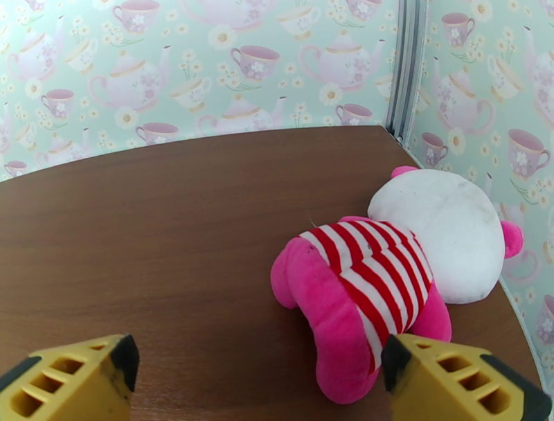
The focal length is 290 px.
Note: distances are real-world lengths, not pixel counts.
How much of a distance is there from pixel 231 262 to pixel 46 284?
192 millimetres

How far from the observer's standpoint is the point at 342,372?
13.2 centimetres

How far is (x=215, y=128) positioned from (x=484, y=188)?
0.407 metres

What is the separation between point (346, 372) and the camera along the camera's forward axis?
131 millimetres

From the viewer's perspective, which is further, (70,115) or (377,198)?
(70,115)

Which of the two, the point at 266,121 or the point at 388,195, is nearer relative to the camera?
the point at 388,195

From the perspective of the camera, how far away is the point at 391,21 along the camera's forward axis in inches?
14.02

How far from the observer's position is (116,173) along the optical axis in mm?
350

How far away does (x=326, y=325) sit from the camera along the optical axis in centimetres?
13.7

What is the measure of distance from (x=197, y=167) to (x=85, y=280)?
18.9cm

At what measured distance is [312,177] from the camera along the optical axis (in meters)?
0.327

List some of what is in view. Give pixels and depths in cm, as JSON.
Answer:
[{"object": "pink-and-white striped plush toy", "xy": [388, 278], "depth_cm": 14.0}]

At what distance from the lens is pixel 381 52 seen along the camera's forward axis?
0.392 metres

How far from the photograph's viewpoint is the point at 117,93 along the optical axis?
1.214 ft

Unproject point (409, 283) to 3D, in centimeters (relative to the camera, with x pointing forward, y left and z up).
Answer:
(14.3, -8.0, -3.9)

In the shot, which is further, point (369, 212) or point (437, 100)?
point (437, 100)

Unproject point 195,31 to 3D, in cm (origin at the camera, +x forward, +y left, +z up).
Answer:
(33.9, 9.7, 25.3)

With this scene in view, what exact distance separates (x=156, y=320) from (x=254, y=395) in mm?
93
